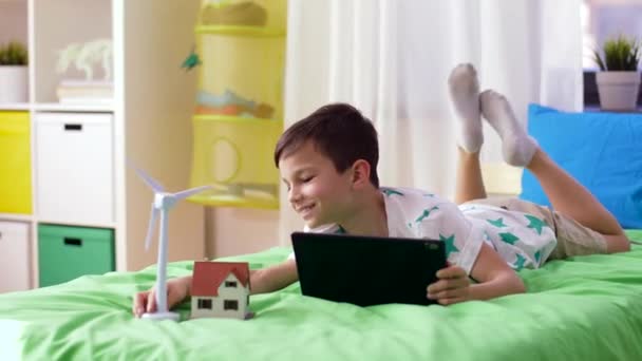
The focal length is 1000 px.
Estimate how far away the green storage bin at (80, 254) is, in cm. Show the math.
Endpoints: (37, 254), (114, 254)
Actual size ~ 25.6 cm
Size in pixels = 114 - 37 = 77 px
Depth = focal length * actual size / size in pixels = 1000 * 25.6 / 77 = 332.5 cm
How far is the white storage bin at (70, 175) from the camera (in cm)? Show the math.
Endpoints: (74, 112), (74, 223)
Actual size ~ 36.5 cm
Size in pixels = 223 - 112 = 111 px
Depth = focal length * actual size / size in pixels = 1000 * 36.5 / 111 = 328.8 cm
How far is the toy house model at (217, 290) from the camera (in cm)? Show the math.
Endpoints: (190, 290), (250, 290)
Actual size ~ 8.9 cm
Size in pixels = 250 - 190 = 60 px
Depth = focal length * actual size / size in pixels = 1000 * 8.9 / 60 = 148.3 cm
